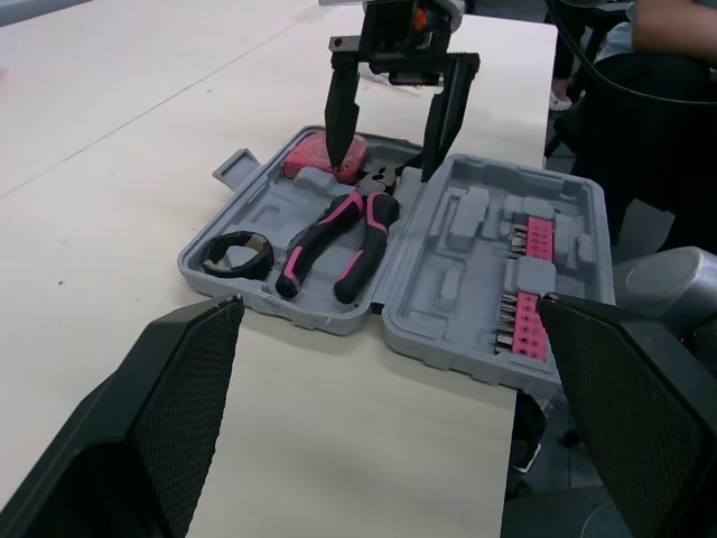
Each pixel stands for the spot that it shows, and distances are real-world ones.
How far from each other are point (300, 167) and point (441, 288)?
15.2 cm

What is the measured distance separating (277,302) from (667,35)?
39.43 inches

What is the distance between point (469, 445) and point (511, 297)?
0.295 ft

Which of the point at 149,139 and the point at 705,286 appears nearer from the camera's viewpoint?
the point at 705,286

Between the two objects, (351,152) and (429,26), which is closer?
(429,26)

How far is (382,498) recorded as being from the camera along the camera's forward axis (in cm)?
19.1

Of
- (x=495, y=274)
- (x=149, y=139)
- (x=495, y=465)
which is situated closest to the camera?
(x=495, y=465)

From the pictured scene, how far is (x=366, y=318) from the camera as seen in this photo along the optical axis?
257 mm

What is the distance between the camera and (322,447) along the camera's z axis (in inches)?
8.07

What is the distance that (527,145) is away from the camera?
1.377 ft

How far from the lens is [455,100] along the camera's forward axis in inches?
10.44

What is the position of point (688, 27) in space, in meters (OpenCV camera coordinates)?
(0.633, -0.466, 0.821)

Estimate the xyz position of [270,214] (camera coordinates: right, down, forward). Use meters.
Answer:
(-0.059, -0.041, 0.312)

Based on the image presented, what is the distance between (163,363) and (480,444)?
0.18 meters

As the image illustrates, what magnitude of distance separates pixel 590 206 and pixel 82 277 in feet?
1.14

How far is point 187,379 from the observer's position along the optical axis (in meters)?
0.07

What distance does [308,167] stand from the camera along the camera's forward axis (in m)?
0.34

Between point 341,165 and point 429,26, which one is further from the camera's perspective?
point 341,165

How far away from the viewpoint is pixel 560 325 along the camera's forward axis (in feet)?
0.31

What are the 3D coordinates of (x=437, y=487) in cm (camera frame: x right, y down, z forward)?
(3.7, 9.4, 19.5)

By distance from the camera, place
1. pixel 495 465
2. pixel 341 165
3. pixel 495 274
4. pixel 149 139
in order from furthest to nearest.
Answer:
1. pixel 149 139
2. pixel 341 165
3. pixel 495 274
4. pixel 495 465

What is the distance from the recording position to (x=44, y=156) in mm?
387

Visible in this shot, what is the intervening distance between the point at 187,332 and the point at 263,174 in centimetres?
27.8
